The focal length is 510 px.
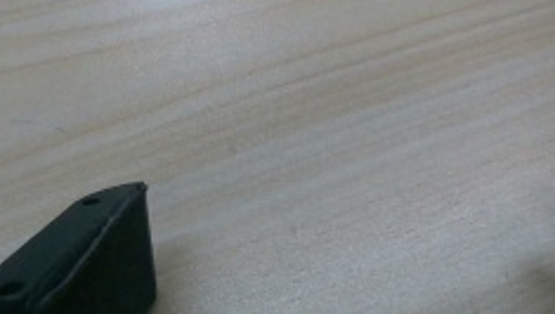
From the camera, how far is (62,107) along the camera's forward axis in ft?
0.406

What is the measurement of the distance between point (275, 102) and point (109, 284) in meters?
0.062

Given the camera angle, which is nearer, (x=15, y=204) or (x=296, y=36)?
(x=15, y=204)

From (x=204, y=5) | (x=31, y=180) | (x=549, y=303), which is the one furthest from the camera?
(x=204, y=5)

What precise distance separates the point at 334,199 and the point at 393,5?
6.1 cm

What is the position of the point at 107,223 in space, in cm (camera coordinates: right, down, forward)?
(-2.4, 0.9, 7.4)

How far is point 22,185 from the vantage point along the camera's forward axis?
113mm

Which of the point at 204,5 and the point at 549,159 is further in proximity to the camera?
the point at 204,5

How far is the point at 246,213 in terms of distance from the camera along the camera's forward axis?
0.352ft

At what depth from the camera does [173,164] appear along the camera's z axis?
11.4 cm

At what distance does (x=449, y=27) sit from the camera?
0.132m

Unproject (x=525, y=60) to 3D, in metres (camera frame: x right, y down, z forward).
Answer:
(0.063, -0.025, 0.125)

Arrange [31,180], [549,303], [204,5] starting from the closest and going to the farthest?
[549,303]
[31,180]
[204,5]

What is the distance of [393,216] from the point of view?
0.346 ft

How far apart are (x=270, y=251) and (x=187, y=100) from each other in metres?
0.043

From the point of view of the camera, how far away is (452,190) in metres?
0.107

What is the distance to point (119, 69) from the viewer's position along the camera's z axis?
129 millimetres

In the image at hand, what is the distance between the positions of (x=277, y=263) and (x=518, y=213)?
0.052m

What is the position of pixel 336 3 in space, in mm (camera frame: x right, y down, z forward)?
(16, -41, 138)

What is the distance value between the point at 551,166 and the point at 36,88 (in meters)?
0.121

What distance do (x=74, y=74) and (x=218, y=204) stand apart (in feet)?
0.169

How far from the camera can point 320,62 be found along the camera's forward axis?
0.128 meters

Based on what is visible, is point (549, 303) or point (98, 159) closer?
point (549, 303)
